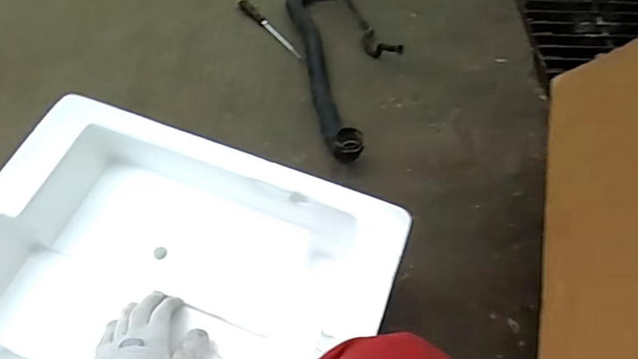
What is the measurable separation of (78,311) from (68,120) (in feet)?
1.012

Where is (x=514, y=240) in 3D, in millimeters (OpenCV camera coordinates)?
(345, 108, 877)

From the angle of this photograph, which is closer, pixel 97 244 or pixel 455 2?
pixel 97 244

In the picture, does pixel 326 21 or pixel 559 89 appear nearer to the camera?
pixel 559 89

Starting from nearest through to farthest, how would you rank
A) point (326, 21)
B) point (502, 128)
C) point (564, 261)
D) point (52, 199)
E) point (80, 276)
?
point (564, 261)
point (52, 199)
point (80, 276)
point (502, 128)
point (326, 21)

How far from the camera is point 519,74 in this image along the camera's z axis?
1104mm

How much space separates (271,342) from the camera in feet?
2.286

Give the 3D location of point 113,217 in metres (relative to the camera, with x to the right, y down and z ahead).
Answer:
(-0.333, 0.060, 0.796)

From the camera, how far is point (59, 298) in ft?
2.489

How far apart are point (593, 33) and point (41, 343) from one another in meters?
1.325

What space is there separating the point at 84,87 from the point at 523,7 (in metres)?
1.078

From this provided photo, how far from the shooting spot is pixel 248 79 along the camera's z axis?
3.630 ft

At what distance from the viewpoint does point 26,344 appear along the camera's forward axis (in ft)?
2.404

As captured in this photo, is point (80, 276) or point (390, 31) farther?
point (390, 31)

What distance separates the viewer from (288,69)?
1.135m

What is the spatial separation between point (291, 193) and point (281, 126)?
381 mm

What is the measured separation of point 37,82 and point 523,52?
3.661 ft

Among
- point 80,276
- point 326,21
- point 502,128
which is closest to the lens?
point 80,276

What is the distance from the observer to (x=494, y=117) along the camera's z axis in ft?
3.426

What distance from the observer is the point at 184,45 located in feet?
3.989

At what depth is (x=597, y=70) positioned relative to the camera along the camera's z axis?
719 mm

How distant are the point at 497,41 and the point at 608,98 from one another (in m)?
0.534

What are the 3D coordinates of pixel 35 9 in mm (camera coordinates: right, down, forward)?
(-764, -457, 1308)
